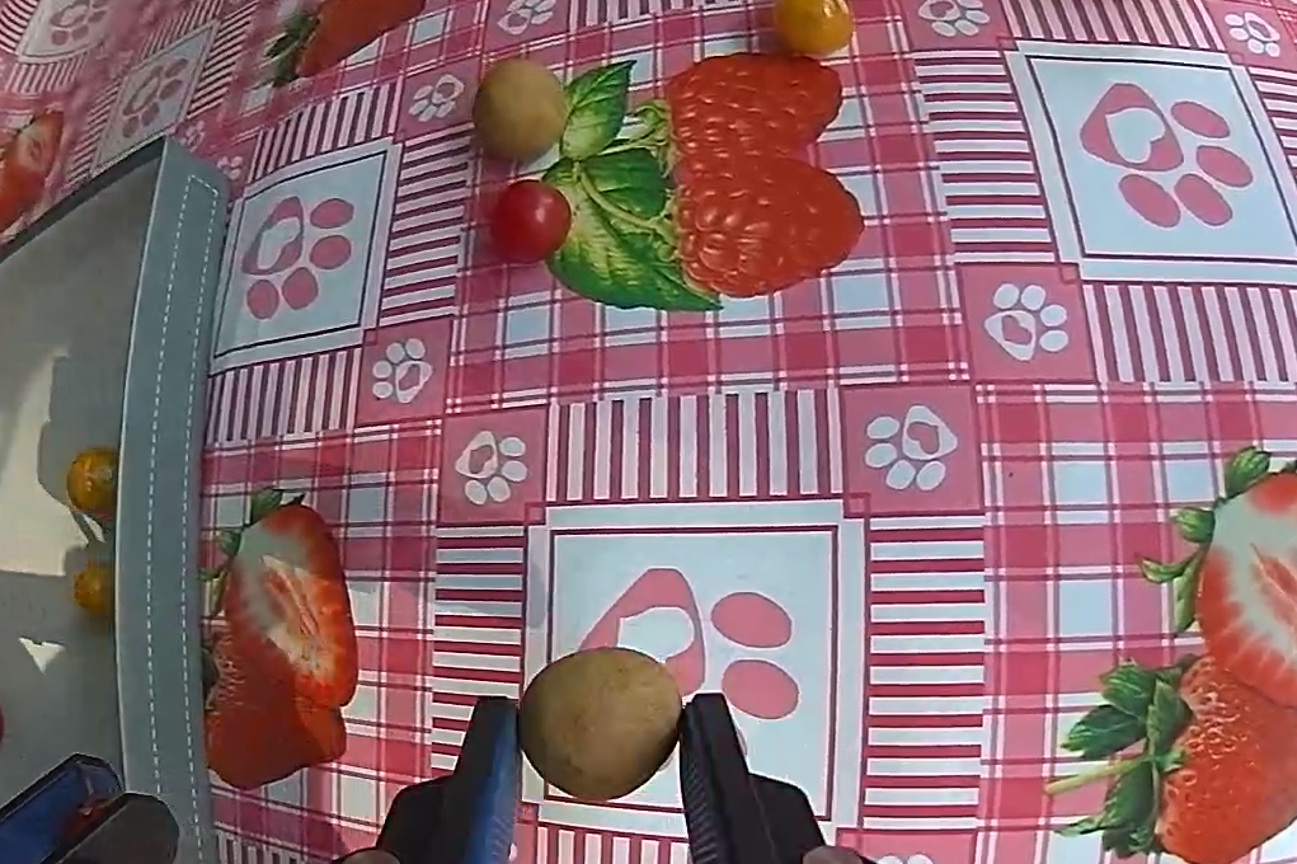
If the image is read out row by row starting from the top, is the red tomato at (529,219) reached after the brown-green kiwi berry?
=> no
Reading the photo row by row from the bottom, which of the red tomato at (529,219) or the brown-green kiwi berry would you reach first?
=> the brown-green kiwi berry
